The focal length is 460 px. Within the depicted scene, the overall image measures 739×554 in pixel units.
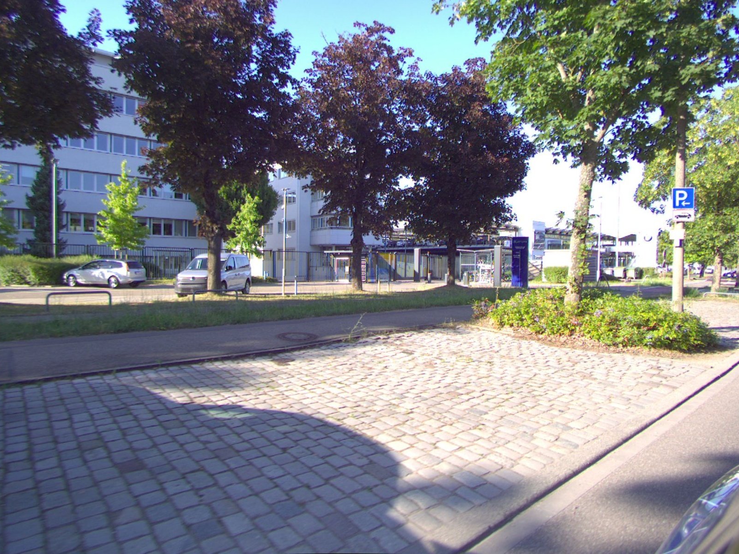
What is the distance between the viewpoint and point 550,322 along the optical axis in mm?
9589

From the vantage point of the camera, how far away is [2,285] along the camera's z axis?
23.6 metres

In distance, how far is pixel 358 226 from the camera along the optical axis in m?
19.6

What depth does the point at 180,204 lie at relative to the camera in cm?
4525

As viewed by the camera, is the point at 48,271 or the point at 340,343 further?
the point at 48,271

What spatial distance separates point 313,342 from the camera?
314 inches

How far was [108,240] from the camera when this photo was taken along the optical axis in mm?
25399

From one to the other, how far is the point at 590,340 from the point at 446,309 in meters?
4.76

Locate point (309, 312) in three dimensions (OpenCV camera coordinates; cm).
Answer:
(-151, 85, 1133)

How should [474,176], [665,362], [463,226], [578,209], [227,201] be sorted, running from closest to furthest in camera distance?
[665,362] → [578,209] → [474,176] → [463,226] → [227,201]

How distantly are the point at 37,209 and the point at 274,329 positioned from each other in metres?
35.1

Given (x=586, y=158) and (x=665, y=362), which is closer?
(x=665, y=362)

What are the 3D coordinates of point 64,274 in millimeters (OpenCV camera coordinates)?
(-16553, -122, 24015)

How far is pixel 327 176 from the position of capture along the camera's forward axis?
18586mm

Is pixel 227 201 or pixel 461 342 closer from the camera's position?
pixel 461 342

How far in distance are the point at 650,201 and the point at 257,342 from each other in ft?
84.4

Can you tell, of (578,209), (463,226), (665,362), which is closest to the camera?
(665,362)

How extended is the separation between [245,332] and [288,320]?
189 centimetres

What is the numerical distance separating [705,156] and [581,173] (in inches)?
740

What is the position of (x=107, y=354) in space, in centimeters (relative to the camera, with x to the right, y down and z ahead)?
(-372, 107, 633)

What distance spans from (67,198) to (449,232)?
34582 mm

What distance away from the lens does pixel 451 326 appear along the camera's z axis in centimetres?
1052

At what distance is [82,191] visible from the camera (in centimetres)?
3968
